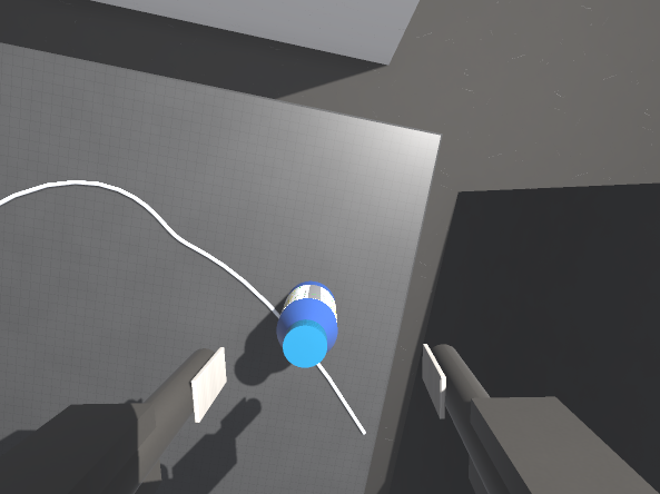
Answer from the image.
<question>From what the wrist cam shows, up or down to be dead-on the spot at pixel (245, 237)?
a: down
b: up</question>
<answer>b</answer>
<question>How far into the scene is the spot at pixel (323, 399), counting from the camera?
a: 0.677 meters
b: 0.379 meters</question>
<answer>b</answer>
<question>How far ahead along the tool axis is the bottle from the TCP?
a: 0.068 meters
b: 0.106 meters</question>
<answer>b</answer>
